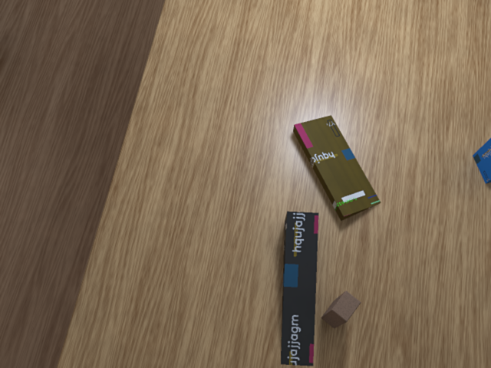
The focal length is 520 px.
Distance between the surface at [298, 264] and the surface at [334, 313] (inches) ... 3.7 in
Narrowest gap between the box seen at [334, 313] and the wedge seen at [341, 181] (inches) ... 4.5 in
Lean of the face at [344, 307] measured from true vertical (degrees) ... 90°
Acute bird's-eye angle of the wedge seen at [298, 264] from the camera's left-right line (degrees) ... 87°
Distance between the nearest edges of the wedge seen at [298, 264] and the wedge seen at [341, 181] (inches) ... 1.4 in
